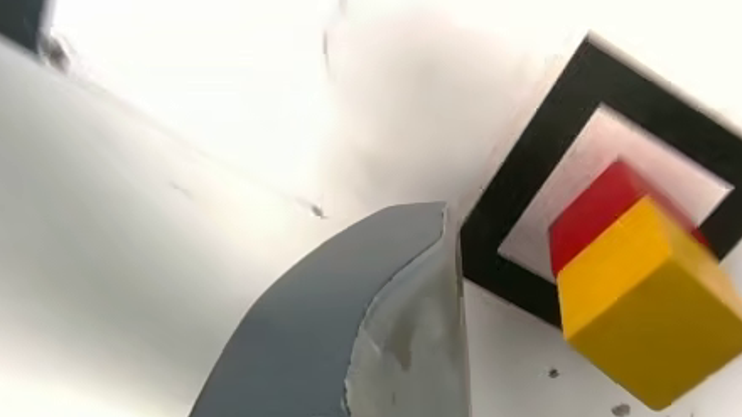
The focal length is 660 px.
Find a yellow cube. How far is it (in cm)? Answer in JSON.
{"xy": [651, 311], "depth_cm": 18.1}
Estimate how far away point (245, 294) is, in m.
0.289
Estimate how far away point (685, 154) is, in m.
0.243
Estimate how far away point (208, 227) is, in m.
0.273
